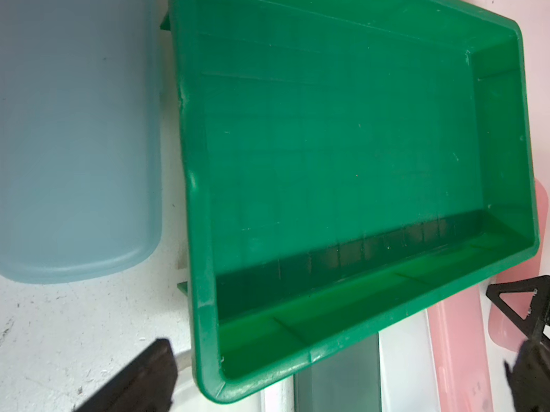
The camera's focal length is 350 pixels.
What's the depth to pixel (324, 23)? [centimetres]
around 28.1 cm

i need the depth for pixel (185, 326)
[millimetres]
around 248 mm

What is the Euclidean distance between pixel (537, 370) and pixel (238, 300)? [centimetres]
around 20.3 cm

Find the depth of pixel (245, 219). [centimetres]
around 25.8 cm

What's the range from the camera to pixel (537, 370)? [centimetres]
around 7.5 cm

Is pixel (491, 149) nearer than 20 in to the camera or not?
yep

